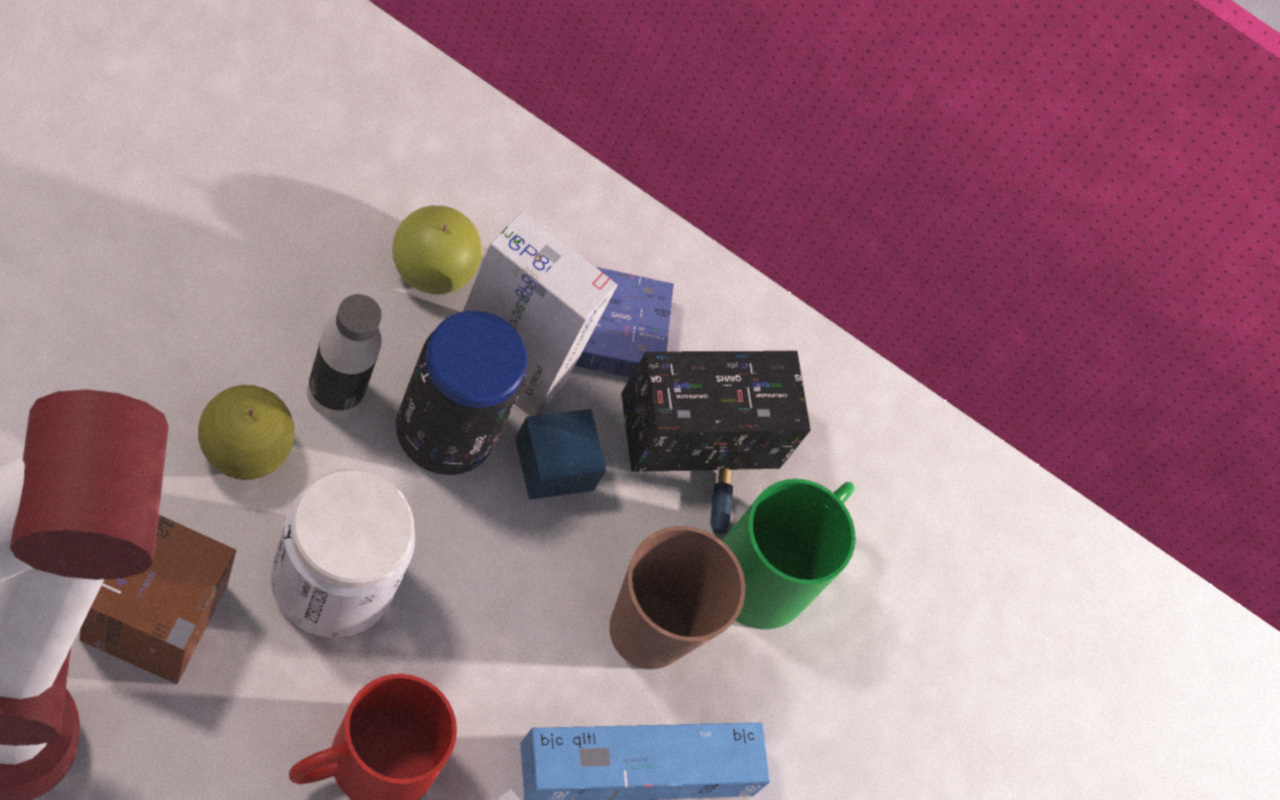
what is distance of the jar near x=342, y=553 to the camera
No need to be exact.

5 feet.

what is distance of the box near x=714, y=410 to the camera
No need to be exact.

5 feet.

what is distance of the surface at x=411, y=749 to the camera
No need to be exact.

5 feet.

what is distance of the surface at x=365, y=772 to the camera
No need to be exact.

5 feet.

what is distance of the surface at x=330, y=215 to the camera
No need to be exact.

6 feet.

